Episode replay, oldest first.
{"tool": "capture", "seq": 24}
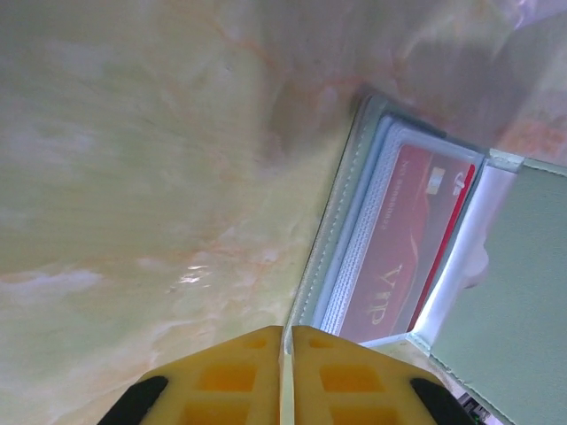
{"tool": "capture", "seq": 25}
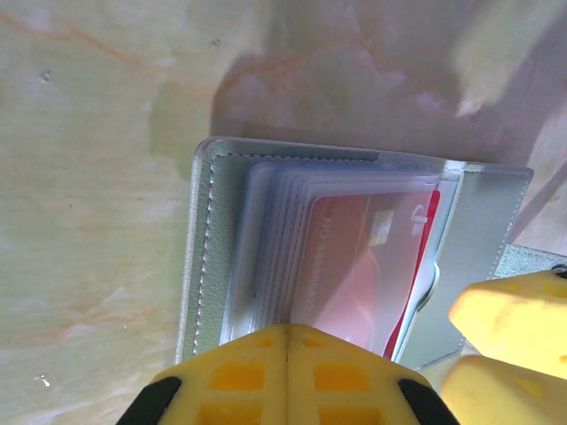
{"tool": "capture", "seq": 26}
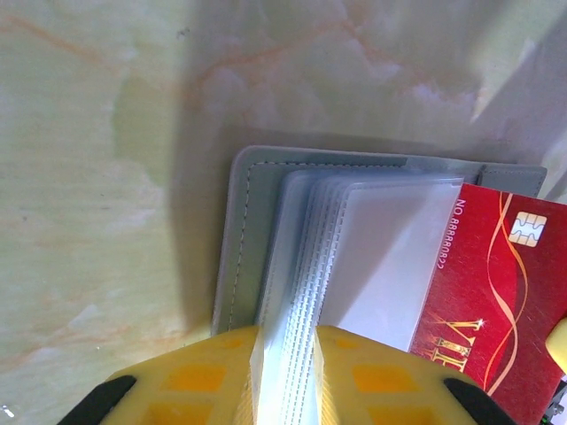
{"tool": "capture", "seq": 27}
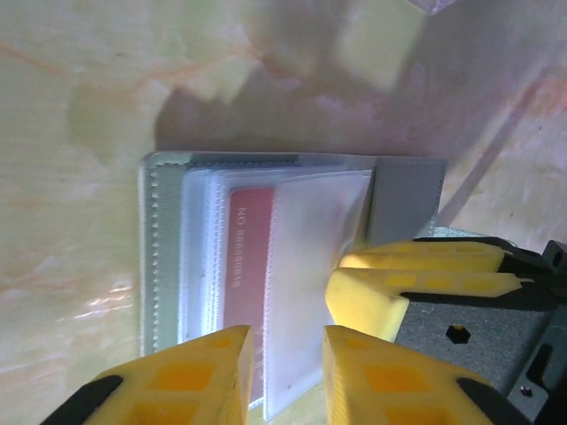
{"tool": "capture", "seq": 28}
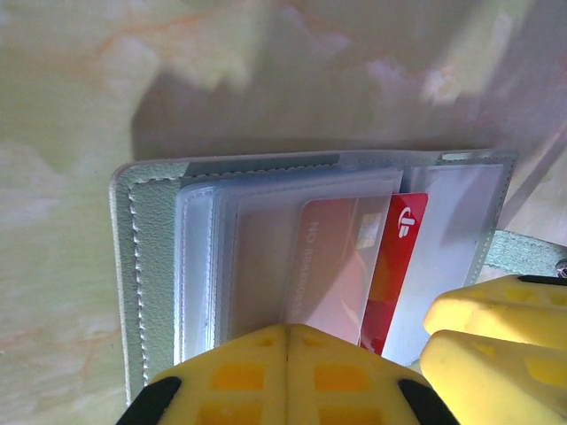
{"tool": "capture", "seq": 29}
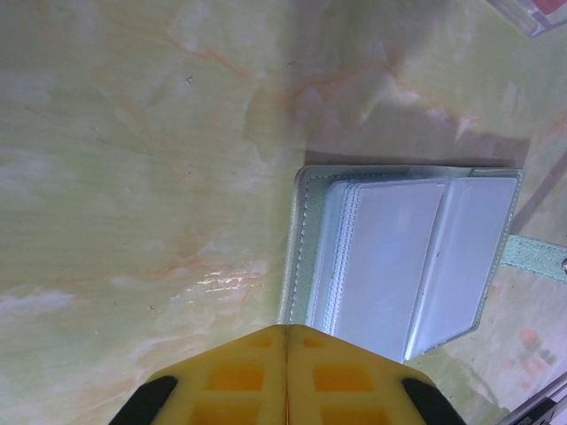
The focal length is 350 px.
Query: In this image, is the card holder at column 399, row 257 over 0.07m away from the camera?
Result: yes
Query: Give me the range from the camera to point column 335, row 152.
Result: approx. 0.120m
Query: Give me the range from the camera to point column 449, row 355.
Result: approx. 0.226m
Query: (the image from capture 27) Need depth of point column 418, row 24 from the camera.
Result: approx. 0.157m
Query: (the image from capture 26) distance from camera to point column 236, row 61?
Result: approx. 0.071m
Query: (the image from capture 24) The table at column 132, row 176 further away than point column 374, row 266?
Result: no
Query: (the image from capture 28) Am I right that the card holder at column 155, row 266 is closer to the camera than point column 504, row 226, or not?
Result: yes
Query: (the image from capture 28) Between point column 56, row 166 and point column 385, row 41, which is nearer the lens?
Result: point column 56, row 166
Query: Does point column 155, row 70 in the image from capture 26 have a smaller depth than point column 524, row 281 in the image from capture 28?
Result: yes
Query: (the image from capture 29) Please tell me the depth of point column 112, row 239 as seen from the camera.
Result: approx. 0.087m
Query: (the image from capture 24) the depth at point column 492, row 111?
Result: approx. 0.202m
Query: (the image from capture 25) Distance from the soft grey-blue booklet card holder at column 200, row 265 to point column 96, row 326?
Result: approx. 0.027m
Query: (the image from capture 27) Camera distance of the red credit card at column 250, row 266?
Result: approx. 0.118m
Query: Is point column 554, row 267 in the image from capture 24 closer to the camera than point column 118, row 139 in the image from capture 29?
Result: no
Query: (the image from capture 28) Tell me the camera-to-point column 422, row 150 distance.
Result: approx. 0.121m
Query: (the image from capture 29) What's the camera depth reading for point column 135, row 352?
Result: approx. 0.100m
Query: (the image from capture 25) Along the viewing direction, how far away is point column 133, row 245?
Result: approx. 0.076m
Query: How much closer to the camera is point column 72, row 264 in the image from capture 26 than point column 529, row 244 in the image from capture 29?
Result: 0.145m
